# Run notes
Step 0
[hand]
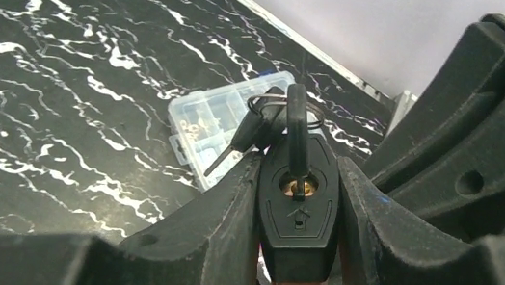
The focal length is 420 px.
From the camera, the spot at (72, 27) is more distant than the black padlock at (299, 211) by 49.3 cm.
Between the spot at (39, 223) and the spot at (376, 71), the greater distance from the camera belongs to the spot at (376, 71).
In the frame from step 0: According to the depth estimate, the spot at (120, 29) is 63.5 cm from the camera.
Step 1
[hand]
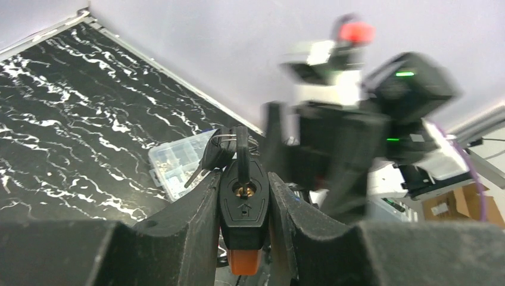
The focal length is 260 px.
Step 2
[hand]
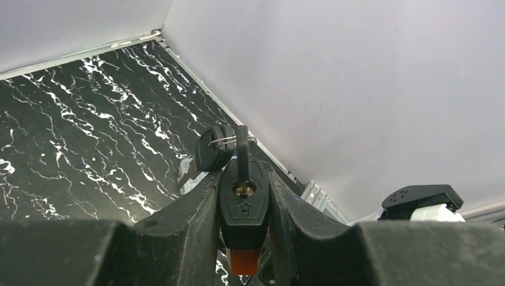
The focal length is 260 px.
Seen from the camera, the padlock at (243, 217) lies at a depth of 11.2 cm.
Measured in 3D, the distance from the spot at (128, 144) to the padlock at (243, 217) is 58.9 cm.
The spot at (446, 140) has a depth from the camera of 60.6 cm.
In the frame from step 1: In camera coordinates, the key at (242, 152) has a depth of 11.3 cm.
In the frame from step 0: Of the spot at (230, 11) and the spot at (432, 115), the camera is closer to the spot at (432, 115).
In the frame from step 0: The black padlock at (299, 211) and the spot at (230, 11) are 65.7 cm apart.
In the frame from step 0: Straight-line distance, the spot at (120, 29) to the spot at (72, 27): 6.2 cm.
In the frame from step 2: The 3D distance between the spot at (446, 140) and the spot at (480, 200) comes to 18.7 cm.
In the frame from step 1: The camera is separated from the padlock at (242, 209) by 11.6 cm.
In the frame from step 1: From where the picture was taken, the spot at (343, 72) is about 22.6 cm away.
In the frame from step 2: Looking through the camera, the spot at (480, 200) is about 63.4 cm away.
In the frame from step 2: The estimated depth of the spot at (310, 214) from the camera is 8.3 cm.
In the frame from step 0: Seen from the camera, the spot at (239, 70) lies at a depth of 68.0 cm.
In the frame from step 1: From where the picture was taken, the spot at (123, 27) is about 78.2 cm away.
